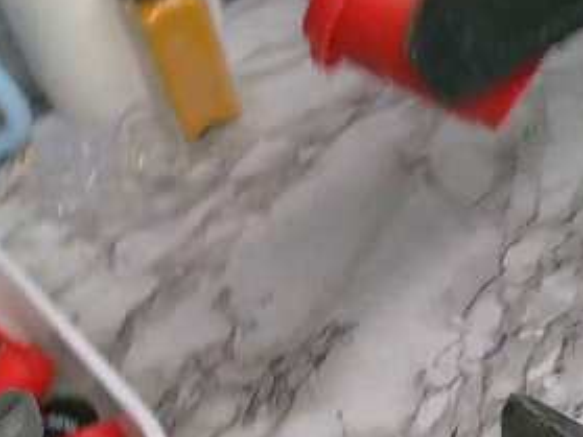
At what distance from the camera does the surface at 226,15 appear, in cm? 63 cm
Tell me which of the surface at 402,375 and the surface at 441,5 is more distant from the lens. The surface at 402,375
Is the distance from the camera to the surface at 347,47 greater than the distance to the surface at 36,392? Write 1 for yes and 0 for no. 0
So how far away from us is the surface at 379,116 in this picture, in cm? 48 cm
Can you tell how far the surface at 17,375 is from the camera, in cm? 31 cm
